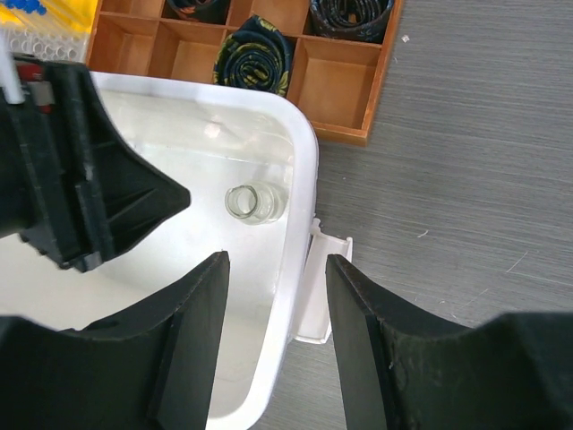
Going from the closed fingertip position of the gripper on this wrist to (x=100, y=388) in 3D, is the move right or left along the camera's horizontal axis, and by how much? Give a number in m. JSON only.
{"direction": "left", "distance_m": 0.025}

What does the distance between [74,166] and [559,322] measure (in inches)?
7.38

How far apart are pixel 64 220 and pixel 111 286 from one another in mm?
331

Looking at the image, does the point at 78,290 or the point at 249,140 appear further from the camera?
the point at 78,290

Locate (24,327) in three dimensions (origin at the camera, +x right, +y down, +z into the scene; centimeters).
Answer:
(-2.7, 1.2, 3.7)

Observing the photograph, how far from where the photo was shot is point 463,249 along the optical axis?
0.359 meters

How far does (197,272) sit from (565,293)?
377mm

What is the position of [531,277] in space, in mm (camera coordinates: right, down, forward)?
(246, 57, 343)

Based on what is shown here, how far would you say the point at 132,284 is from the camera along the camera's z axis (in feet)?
1.481

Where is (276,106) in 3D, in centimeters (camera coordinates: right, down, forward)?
(-0.4, -7.2, 22.4)

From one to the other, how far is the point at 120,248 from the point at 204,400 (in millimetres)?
123

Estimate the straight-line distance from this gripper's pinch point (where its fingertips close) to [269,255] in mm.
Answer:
256

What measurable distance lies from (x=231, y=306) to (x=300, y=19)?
0.344 m

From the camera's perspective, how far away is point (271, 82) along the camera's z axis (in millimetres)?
367

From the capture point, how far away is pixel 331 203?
15.43 inches

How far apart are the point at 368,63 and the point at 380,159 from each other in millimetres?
103

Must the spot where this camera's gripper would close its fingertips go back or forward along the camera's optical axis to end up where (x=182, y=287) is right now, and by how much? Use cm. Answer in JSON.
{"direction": "back", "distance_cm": 4.7}

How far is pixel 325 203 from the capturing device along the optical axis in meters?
0.394

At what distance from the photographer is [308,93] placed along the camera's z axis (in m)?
0.397

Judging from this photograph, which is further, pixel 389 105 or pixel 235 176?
pixel 235 176

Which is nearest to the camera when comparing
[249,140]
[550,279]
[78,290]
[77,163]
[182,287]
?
[182,287]

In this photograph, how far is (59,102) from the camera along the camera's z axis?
155mm

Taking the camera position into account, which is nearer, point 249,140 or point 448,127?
point 249,140

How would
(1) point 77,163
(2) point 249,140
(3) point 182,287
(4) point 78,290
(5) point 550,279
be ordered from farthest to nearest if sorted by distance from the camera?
(4) point 78,290 → (5) point 550,279 → (2) point 249,140 → (1) point 77,163 → (3) point 182,287

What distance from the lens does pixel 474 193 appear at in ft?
1.171

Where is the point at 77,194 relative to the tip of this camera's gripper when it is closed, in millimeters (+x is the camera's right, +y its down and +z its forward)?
(-97, -30, 20)

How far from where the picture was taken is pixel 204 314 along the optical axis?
10.4 centimetres
